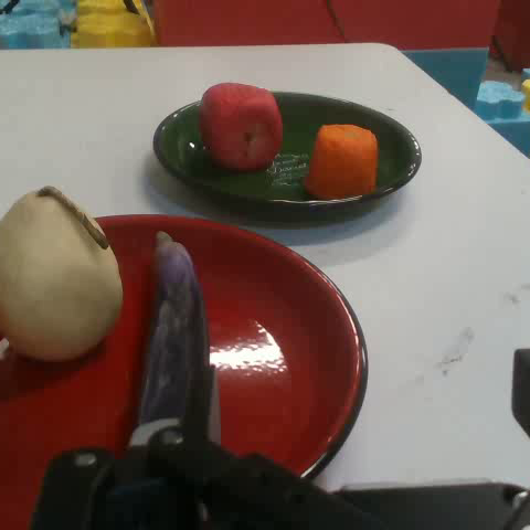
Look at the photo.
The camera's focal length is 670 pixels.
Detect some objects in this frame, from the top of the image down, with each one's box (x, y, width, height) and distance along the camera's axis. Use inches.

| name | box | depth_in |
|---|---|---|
| yellow toy block | [75, 12, 80, 35] | 43.0 |
| blue toy block | [403, 49, 85, 59] | 49.1 |
| red apple | [200, 83, 83, 87] | 21.4 |
| green oval plate | [153, 93, 269, 126] | 21.6 |
| orange carrot piece | [304, 125, 74, 75] | 20.2 |
| purple eggplant | [138, 232, 73, 193] | 12.9 |

